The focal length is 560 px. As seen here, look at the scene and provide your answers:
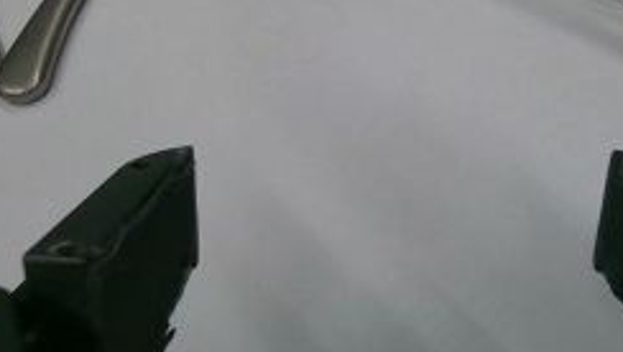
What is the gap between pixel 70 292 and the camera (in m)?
0.064

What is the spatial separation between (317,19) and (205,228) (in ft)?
0.295

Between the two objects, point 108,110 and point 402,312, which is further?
point 108,110

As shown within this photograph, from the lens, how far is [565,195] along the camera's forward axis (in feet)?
0.472

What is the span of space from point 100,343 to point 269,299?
0.074 metres

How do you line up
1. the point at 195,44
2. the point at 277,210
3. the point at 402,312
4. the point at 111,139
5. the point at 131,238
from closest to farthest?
the point at 131,238, the point at 402,312, the point at 277,210, the point at 111,139, the point at 195,44

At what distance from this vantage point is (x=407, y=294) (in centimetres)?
13.4

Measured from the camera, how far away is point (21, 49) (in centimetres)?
20.2

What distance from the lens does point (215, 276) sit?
0.144 metres

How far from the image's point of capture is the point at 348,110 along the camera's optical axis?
17.1 cm

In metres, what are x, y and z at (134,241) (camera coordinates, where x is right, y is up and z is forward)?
(-0.022, -0.008, 0.072)

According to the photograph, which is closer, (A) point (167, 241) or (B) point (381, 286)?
(A) point (167, 241)

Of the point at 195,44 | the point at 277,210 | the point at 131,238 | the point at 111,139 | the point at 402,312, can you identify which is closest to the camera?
the point at 131,238

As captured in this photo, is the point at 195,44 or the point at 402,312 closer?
the point at 402,312

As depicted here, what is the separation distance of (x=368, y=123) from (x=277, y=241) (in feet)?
0.152

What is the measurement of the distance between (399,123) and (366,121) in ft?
0.033

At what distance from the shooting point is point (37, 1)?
226 millimetres

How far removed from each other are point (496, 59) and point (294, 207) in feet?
0.274

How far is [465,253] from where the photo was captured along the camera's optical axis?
13.8 cm

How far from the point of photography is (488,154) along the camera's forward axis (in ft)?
0.508

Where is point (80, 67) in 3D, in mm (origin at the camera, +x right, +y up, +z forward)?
(-81, 39, 198)

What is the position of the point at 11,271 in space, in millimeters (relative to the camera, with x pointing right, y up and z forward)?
(-77, -24, 149)

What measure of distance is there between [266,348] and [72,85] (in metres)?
0.118
